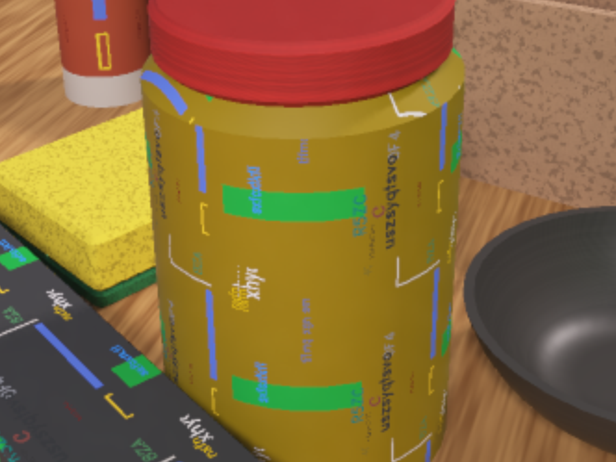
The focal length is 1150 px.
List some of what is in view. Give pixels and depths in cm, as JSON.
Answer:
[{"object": "jar", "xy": [308, 206], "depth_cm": 25.4}, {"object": "box", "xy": [58, 425], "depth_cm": 28.1}]

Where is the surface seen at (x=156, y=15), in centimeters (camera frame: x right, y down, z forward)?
(-3.4, -4.9, 25.7)

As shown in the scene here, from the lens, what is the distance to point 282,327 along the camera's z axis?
271 millimetres

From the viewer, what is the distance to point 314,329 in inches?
10.66

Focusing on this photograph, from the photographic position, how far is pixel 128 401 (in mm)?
289

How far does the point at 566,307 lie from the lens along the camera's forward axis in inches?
14.52

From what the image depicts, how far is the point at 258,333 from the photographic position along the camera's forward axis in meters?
0.273

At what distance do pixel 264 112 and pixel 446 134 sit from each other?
44mm

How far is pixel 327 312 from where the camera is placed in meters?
0.268

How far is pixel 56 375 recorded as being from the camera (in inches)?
11.71

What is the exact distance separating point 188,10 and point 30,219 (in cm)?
16.3

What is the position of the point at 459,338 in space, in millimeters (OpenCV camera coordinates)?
(46, 33, 370)

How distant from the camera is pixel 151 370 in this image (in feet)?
0.984
